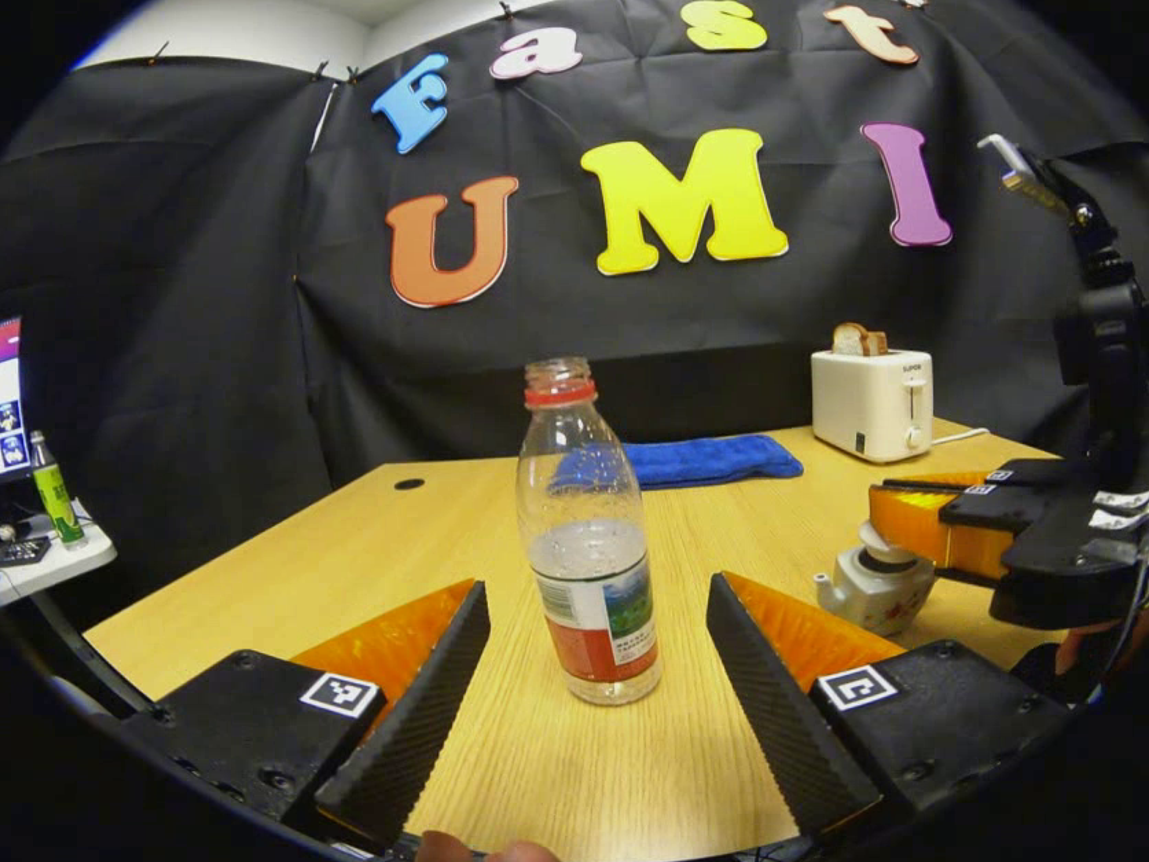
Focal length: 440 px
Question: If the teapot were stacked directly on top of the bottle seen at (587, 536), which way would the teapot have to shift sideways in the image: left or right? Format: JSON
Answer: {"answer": "left"}

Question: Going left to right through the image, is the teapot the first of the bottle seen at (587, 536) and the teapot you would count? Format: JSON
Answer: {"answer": "no"}

